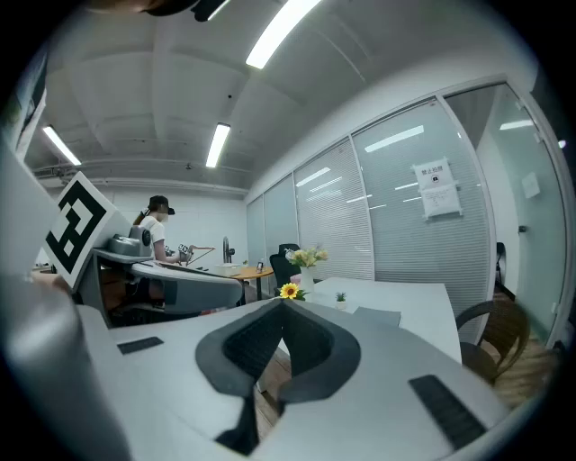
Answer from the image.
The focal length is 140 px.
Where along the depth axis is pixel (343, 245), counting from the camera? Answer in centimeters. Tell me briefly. Looks like 146 cm.
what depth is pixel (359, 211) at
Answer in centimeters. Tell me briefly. Somewhere near 132 cm.
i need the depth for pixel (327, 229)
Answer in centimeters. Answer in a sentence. That's 164 cm.
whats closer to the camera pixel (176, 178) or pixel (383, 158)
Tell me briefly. Pixel (383, 158).
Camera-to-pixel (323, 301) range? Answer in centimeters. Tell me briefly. Somewhere near 77 cm.
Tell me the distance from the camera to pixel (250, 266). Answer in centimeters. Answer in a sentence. I'd say 345 cm.
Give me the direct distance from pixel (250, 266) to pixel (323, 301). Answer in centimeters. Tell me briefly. About 296 cm.
